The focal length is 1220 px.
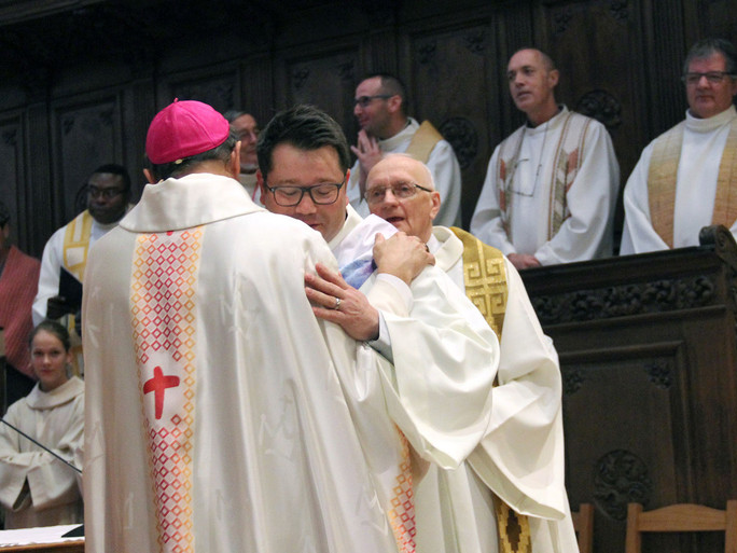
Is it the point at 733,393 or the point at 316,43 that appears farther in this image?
the point at 316,43

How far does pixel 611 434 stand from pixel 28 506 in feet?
11.2

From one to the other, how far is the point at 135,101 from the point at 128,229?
22.4 ft

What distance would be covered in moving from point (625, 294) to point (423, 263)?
9.09 ft

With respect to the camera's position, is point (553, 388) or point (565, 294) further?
point (565, 294)

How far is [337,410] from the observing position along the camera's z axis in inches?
113

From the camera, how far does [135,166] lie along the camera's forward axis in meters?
9.57

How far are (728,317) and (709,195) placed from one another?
152 cm

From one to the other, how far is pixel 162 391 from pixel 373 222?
3.15 ft

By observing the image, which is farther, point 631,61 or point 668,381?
point 631,61

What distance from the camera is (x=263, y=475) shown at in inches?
112

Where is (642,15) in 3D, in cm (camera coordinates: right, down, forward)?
(181, -172, 804)

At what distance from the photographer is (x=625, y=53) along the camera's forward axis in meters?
8.11

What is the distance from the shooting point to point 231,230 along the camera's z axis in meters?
2.96

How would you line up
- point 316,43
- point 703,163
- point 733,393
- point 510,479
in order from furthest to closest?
point 316,43, point 703,163, point 733,393, point 510,479

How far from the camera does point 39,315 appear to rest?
8.23 m

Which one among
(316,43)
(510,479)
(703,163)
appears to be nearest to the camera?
(510,479)

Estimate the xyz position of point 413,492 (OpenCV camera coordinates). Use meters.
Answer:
(0.11, 0.54, 3.07)

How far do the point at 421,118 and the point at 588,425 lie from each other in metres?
3.50

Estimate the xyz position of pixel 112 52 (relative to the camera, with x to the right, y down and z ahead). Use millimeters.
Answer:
(-2075, -1817, 9858)

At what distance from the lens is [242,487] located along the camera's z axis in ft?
9.14

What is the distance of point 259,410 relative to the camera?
9.34 feet

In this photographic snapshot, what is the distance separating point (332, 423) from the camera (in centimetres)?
285
